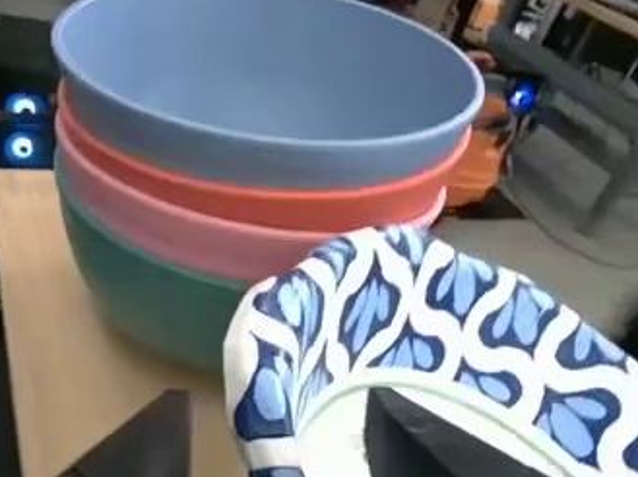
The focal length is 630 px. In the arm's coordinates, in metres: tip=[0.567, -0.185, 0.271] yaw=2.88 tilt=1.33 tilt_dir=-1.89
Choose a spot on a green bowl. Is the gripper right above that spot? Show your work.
Green bowl: at (169, 305)
Where the gripper would land: below the picture
Error right in the picture ≈ -0.022 m
Error up in the picture ≈ 0.099 m
Picture right, in the arm's axes = (cos(yaw), sin(yaw)) = (cos(2.88), sin(2.88)) = (-0.966, 0.259)
Picture up, in the arm's axes = (-sin(yaw), cos(yaw)) = (-0.259, -0.966)
Move = error right × picture right + error up × picture up = -0.022 × (-0.966, 0.259) + 0.099 × (-0.259, -0.966) = (-0.004, -0.101) m
New position = tip + move = (0.567, -0.185) + (-0.004, -0.101) = (0.563, -0.286) m
Distance to move = √((-0.004)² + (-0.101)²) = 0.101 m
Lined up (within 0.02 m)? 0.101 ≥ 0.02, so no
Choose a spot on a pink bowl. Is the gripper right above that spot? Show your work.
Pink bowl: at (225, 249)
Where the gripper would land: below the picture
Error right in the picture ≈ -0.010 m
Error up in the picture ≈ 0.086 m
Picture right, in the arm's axes = (cos(yaw), sin(yaw)) = (cos(2.88), sin(2.88)) = (-0.966, 0.259)
Picture up, in the arm's axes = (-sin(yaw), cos(yaw)) = (-0.259, -0.966)
Move = error right × picture right + error up × picture up = -0.010 × (-0.966, 0.259) + 0.086 × (-0.259, -0.966) = (-0.013, -0.086) m
New position = tip + move = (0.567, -0.185) + (-0.013, -0.086) = (0.554, -0.271) m
Distance to move = √((-0.013)² + (-0.086)²) = 0.087 m
Lined up (within 0.02 m)? 0.087 ≥ 0.02, so no
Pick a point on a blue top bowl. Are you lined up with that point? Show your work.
Blue top bowl: at (256, 84)
Where the gripper would land: below the picture
Error right in the picture ≈ 0.000 m
Error up in the picture ≈ 0.210 m
Picture right, in the arm's axes = (cos(yaw), sin(yaw)) = (cos(2.88), sin(2.88)) = (-0.966, 0.259)
Picture up, in the arm's axes = (-sin(yaw), cos(yaw)) = (-0.259, -0.966)
Move = error right × picture right + error up × picture up = 0.000 × (-0.966, 0.259) + 0.210 × (-0.259, -0.966) = (-0.054, -0.203) m
New position = tip + move = (0.567, -0.185) + (-0.054, -0.203) = (0.513, -0.388) m
Distance to move = √((-0.054)² + (-0.203)²) = 0.210 m
Lined up (within 0.02 m)? 0.210 ≥ 0.02, so no
